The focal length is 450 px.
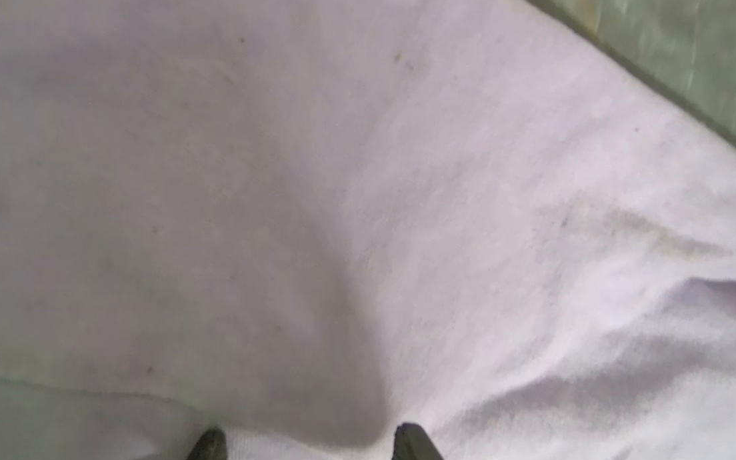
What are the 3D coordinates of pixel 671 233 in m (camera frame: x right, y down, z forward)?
(0.084, 0.000, 0.139)

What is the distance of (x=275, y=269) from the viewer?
0.10 metres

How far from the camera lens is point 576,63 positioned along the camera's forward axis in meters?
0.13

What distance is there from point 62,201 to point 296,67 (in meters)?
0.05

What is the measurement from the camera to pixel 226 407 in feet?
0.31

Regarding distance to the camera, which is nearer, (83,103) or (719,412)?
(83,103)

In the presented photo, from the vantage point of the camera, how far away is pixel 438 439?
0.382ft

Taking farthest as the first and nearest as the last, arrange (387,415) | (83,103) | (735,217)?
(735,217) > (387,415) > (83,103)

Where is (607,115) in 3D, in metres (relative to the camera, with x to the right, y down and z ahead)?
(0.063, -0.029, 0.130)

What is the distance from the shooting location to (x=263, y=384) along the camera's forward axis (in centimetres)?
9.7

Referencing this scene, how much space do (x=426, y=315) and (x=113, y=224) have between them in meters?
0.07

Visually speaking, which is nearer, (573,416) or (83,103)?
(83,103)

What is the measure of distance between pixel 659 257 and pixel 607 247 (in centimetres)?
1.9

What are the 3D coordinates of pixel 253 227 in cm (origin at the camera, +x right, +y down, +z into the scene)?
(-2.5, -0.1, 9.4)

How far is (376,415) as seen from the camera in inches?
4.31

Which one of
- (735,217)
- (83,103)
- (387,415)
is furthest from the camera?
(735,217)

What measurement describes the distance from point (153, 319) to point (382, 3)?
8.1 cm

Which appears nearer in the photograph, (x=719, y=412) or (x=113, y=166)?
(x=113, y=166)

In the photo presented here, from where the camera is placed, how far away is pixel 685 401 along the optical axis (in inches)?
5.63

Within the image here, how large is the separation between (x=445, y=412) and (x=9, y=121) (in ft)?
0.36

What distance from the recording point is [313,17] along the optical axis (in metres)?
0.09

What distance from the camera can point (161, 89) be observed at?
0.268ft
